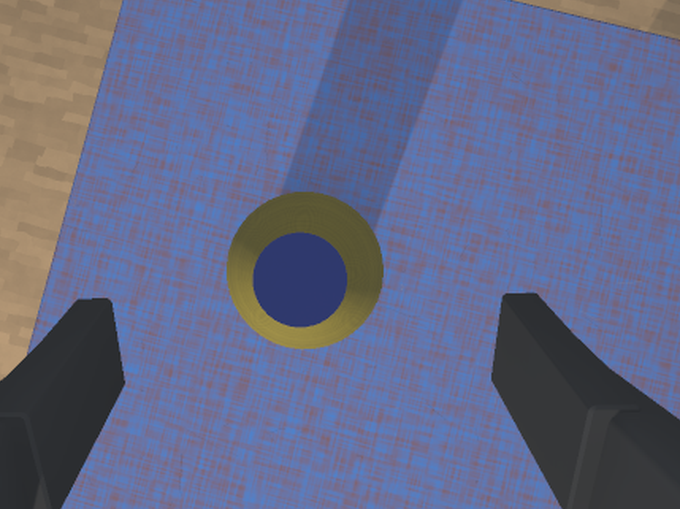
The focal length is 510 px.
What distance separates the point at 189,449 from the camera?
1.126 ft

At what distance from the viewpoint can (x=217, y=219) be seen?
0.340m

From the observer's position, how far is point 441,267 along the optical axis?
348mm

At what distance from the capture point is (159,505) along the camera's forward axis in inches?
13.52

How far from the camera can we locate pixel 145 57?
13.17 inches

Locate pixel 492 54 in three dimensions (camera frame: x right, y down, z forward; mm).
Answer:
(103, -137, 345)

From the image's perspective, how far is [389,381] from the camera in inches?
13.70

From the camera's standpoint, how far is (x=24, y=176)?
124.7 cm

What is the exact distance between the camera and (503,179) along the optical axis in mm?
348
